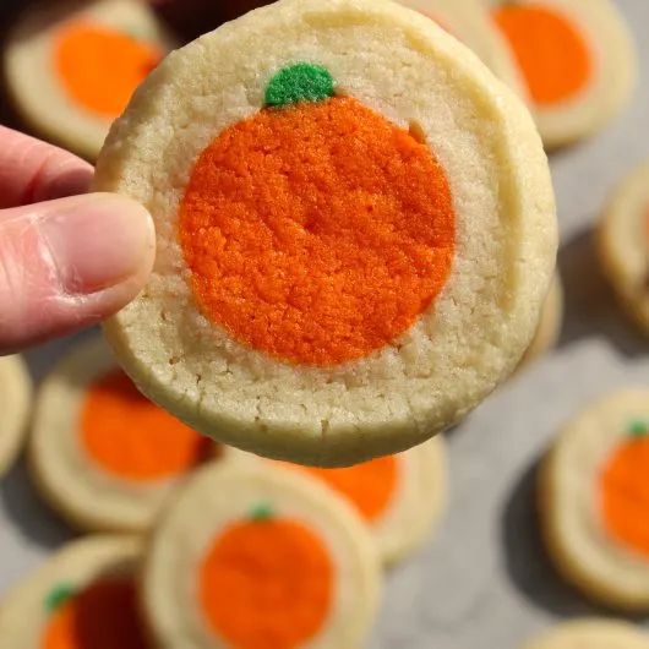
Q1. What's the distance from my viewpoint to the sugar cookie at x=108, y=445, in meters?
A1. Roughly 0.340 m.

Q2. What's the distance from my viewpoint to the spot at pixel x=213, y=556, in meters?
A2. Roughly 0.322 m.

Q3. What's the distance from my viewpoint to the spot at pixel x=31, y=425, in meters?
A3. Roughly 0.347 m.

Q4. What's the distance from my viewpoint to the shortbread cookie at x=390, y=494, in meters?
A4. Roughly 0.344 m.

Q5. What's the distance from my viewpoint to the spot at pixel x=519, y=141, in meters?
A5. Roughly 0.205 m.

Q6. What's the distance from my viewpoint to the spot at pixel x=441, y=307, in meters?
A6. Roughly 0.204 m.

